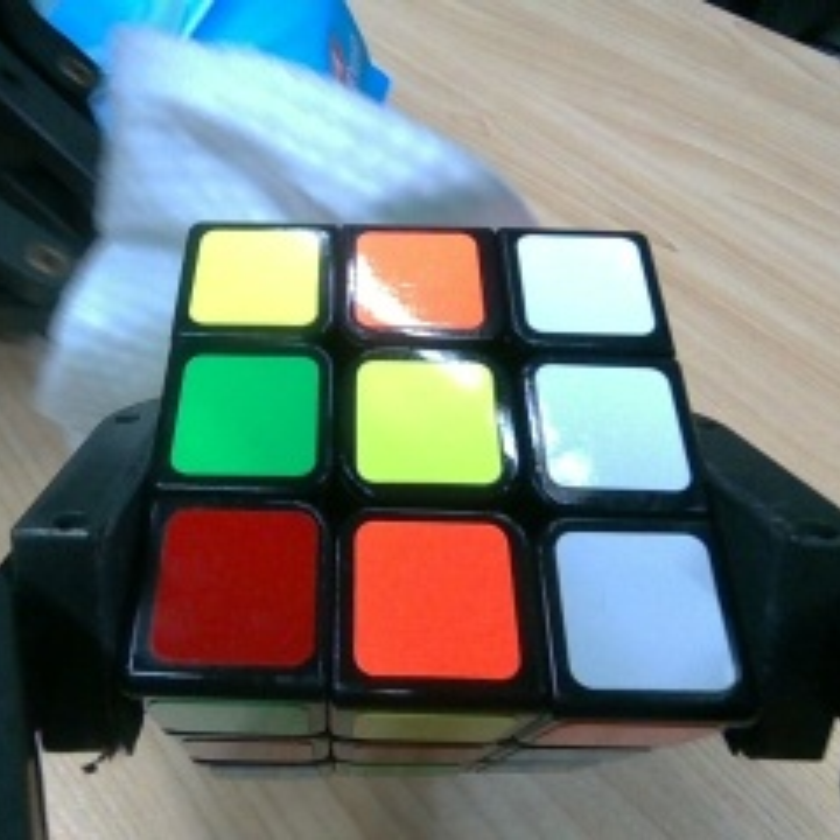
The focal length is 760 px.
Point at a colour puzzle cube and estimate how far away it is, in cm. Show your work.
Location: (435, 593)
Endpoints: (152, 498), (705, 498)
Span in the image = 705 − 152 = 553 px
True span ≈ 5.6 cm
Distance = focal length × true span / span in the image = 760 × 5.6 / 553 = 7.7 cm
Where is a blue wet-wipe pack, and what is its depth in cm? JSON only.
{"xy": [327, 40], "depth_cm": 23.3}
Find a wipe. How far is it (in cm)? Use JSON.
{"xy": [243, 141], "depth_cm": 12.0}
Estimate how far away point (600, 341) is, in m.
0.09
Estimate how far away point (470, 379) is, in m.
0.08
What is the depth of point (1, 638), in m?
0.06
